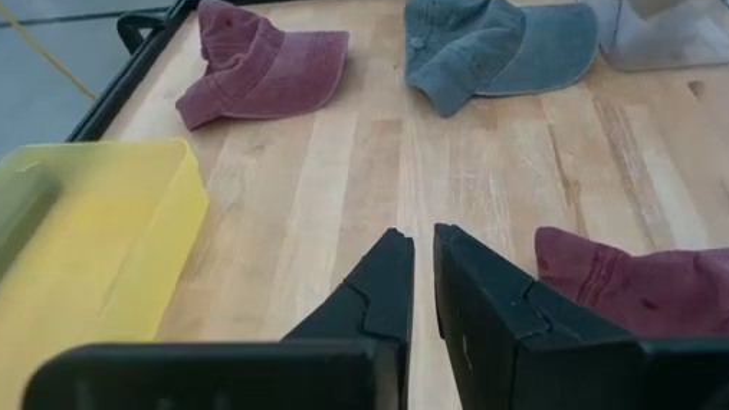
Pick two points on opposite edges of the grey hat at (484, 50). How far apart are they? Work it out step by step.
Physical size ≈ 20.2 cm
Opposite edges: (406, 50), (595, 50)
Size in the image = 595 − 406 = 189 px
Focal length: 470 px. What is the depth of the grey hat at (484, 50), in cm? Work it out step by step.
Distance from the camera = focal length × physical size / size in the image = 470 × 20.2 / 189 = 50.2 cm
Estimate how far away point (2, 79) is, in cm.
243.8
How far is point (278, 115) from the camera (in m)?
0.504
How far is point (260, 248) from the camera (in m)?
0.388
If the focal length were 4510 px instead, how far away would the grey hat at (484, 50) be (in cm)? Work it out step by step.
Distance from the camera = focal length × physical size / size in the image = 4510 × 20.2 / 189 = 482.0 cm
